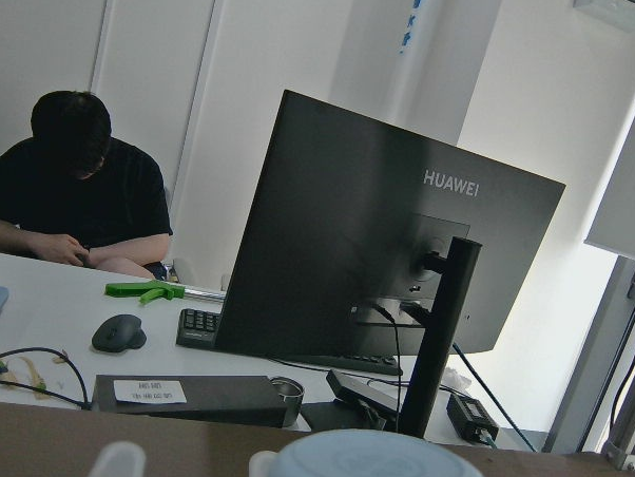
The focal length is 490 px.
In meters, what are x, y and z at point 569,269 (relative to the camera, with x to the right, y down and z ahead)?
(1.108, 0.137, 2.140)

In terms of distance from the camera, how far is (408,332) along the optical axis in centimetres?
71.4

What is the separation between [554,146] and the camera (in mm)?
1942

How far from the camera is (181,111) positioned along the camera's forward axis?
221.0cm

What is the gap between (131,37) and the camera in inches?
82.22

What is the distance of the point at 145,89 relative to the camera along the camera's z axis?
2.151m

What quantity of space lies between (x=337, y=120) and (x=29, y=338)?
1.918ft

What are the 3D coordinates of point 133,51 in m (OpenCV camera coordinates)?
(-0.791, -0.805, 2.104)

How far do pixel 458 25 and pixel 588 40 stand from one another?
491mm

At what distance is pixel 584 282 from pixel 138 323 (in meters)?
2.025

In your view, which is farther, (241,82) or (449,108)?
(241,82)

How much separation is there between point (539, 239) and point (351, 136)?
42.6 cm

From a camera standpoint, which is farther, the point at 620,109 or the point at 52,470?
the point at 620,109

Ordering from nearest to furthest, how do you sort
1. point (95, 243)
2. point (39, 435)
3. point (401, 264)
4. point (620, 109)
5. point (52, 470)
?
1. point (52, 470)
2. point (39, 435)
3. point (401, 264)
4. point (95, 243)
5. point (620, 109)

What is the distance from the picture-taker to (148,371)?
29.74 inches

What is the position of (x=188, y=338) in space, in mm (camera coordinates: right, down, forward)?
(-228, 176, 863)

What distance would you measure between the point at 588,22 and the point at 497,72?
0.424 m

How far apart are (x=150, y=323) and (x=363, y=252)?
49.2 cm

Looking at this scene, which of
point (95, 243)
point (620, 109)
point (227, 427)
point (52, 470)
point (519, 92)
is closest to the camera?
point (52, 470)

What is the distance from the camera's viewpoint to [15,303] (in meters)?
0.849

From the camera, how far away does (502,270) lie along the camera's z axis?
781 mm

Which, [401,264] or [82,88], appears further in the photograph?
[82,88]

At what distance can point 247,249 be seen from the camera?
0.558 metres
